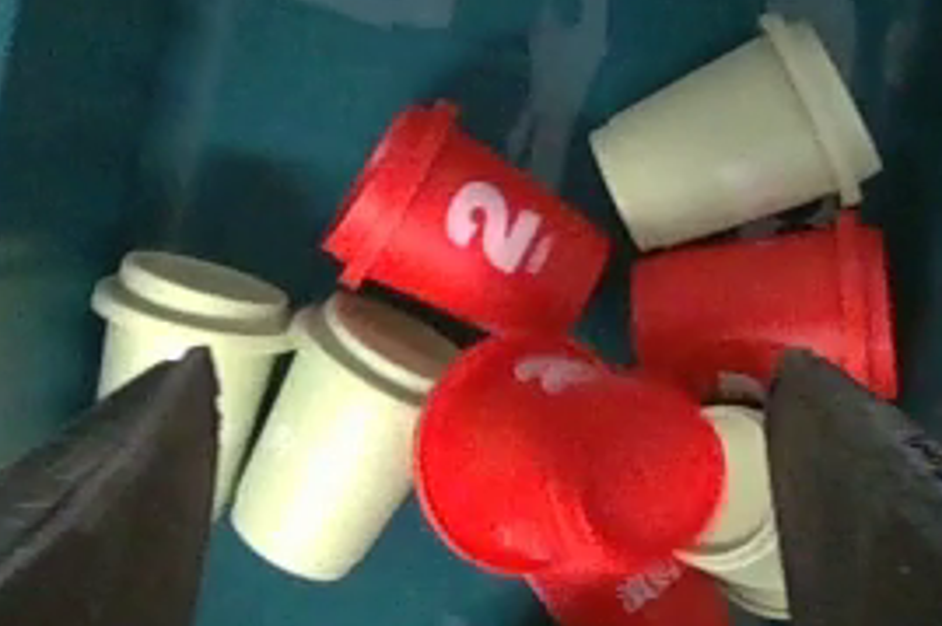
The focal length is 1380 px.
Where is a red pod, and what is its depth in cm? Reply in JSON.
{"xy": [446, 222], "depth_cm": 23.1}
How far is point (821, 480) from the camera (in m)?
0.12
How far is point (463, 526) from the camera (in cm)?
19.5
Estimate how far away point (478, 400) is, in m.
0.20
